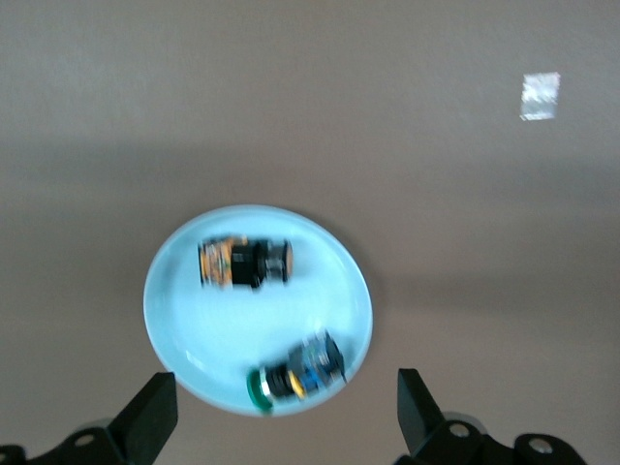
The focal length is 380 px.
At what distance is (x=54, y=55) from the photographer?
27.0cm

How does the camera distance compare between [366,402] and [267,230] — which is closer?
[267,230]

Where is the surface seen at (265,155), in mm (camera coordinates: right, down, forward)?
(-36, -62, 285)

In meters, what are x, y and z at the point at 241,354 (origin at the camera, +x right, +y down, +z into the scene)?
(-0.063, 0.103, 0.329)

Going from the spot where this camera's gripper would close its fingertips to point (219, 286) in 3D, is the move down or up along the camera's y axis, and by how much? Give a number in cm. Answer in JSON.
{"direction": "up", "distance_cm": 2.5}

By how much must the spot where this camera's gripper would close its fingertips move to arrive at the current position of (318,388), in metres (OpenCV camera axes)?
(0.015, 0.060, 0.136)

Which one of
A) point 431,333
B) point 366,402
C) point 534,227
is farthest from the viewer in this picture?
point 366,402

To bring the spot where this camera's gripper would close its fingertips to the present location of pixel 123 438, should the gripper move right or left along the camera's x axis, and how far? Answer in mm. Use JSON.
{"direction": "left", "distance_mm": 47}

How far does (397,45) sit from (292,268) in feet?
0.596

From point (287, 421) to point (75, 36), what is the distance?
0.360 meters

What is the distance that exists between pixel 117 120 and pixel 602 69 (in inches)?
13.82

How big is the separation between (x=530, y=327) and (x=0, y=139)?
0.454 metres

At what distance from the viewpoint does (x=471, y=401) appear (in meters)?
0.340

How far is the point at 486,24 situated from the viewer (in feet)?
0.837

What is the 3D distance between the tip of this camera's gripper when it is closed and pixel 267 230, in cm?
15.0

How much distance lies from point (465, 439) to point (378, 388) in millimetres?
254

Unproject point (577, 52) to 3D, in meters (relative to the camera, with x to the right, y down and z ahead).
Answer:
(0.184, -0.128, 0.258)

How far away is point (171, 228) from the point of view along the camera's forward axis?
0.304 meters

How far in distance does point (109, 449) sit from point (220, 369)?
242mm

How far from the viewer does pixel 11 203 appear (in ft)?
0.991

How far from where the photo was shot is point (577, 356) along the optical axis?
0.323m

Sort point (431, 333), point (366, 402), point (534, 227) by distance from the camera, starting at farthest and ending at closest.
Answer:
point (366, 402)
point (431, 333)
point (534, 227)

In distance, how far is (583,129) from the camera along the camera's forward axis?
0.272 m

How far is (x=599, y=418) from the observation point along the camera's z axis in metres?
0.340

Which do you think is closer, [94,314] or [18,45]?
[18,45]

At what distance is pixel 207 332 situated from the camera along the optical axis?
1.064 ft

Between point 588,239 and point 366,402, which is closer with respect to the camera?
point 588,239
